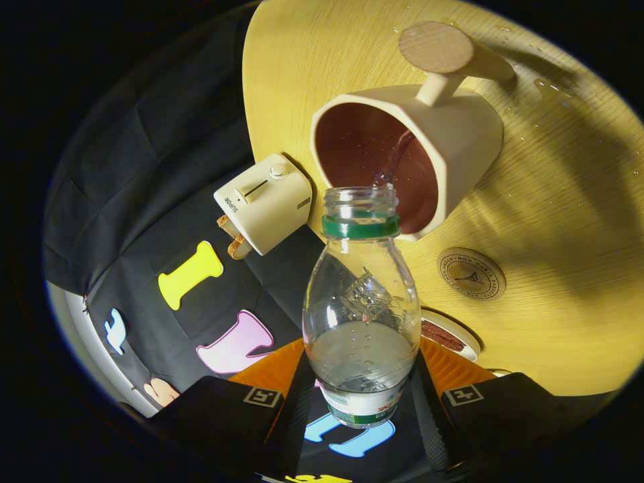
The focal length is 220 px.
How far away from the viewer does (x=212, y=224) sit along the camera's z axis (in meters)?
0.752

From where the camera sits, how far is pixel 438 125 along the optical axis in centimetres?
6.3

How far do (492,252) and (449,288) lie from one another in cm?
13.9

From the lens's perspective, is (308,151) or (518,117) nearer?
(518,117)

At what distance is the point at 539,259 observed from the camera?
0.124m

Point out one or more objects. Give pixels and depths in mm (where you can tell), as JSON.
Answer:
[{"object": "round wooden coaster", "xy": [471, 273], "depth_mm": 222}, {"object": "small white dish", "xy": [463, 335], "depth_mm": 281}, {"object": "small cream toaster", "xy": [263, 203], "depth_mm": 354}, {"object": "cream cup", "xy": [460, 137], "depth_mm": 66}, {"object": "yellow wooden table", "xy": [574, 221]}, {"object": "clear plastic bottle", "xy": [361, 302]}]

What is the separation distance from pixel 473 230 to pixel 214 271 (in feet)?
2.371

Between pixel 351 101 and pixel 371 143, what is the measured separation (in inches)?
2.15

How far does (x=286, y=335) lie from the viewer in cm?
56.8

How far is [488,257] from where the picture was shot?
0.604ft

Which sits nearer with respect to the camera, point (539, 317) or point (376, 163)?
point (376, 163)

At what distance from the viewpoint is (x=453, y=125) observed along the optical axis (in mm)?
65

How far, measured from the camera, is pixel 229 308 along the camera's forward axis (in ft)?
2.012

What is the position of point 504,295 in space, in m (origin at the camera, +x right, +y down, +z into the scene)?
(0.225, 0.078, 0.196)

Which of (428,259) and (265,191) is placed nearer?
(428,259)

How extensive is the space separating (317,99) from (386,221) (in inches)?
8.72

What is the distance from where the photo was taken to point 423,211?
105 millimetres

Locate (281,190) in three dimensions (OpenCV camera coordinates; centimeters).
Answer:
(-7.2, -9.9, 36.2)
